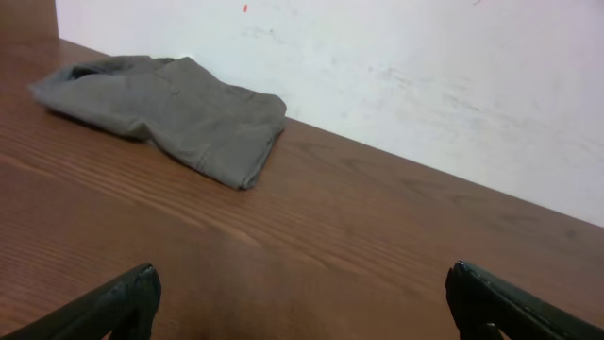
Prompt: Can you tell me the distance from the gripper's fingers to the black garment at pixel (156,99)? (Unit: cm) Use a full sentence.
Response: From the fingertips, the distance to the black garment at pixel (156,99) comes to 42.5 cm.

